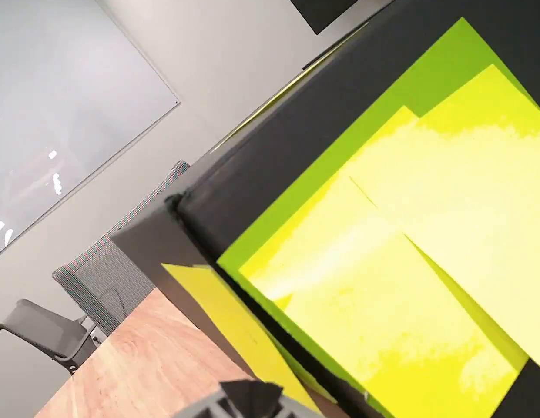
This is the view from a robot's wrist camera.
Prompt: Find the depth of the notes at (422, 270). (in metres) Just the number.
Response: 0.119

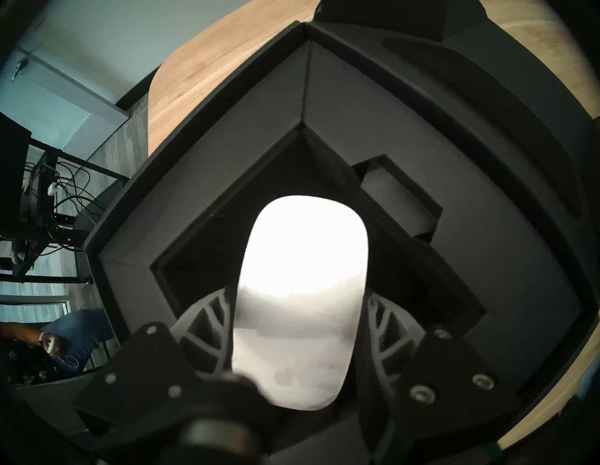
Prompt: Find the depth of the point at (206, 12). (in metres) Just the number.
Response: 1.228

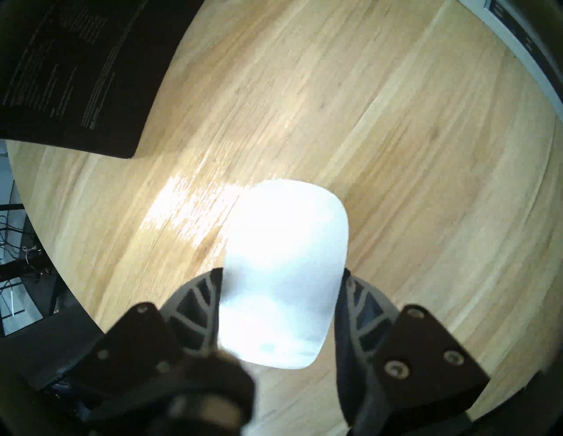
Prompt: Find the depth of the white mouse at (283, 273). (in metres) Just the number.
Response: 0.101

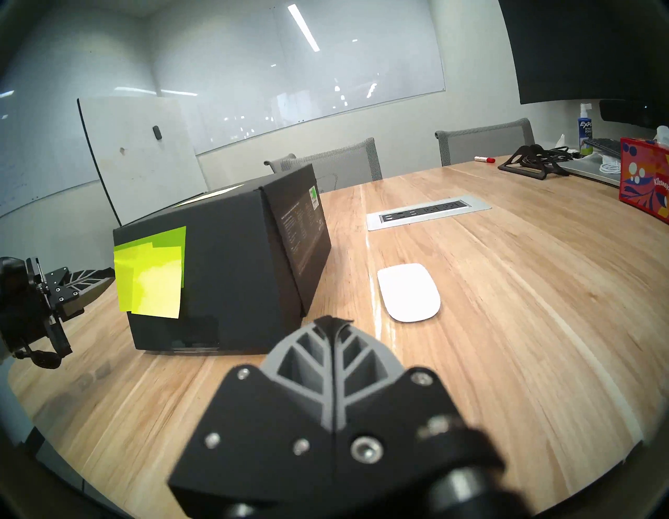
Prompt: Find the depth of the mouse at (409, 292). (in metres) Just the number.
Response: 0.268

